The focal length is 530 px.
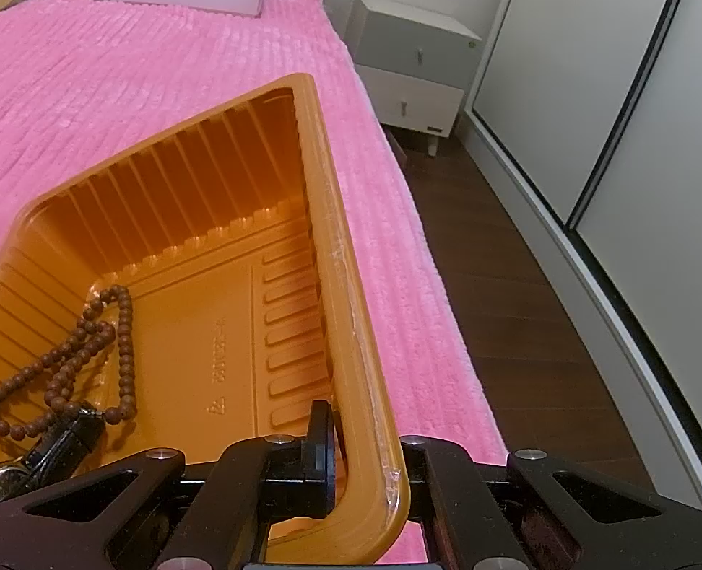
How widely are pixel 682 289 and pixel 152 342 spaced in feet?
3.679

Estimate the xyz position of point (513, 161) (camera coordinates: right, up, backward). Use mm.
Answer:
(547, 414, -1735)

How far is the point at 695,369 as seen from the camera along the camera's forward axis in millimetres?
962

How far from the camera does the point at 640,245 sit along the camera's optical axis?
116.2cm

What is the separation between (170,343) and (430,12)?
1.898m

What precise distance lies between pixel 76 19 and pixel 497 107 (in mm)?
1486

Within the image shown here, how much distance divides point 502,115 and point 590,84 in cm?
48.9

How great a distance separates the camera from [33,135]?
0.441 meters

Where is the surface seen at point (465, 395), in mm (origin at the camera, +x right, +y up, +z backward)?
(70, -68, -322)

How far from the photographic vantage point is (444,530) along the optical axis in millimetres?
67

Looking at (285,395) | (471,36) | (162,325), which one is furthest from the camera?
(471,36)

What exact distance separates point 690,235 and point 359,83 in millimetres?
798

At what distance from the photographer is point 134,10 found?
0.840m

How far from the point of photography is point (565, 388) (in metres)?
1.134

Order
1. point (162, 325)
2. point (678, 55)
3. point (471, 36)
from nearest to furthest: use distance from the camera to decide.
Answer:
point (162, 325), point (678, 55), point (471, 36)

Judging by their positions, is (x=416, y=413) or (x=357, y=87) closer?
(x=416, y=413)

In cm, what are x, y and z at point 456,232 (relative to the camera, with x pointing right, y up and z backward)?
(30.2, 14.9, -152.0)

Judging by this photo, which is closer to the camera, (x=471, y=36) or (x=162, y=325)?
(x=162, y=325)

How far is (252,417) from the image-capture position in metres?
0.206

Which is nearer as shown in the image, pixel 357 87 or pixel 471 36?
pixel 357 87

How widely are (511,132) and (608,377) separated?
944 mm

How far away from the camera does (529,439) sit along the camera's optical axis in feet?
3.281

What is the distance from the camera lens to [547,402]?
3.577 ft
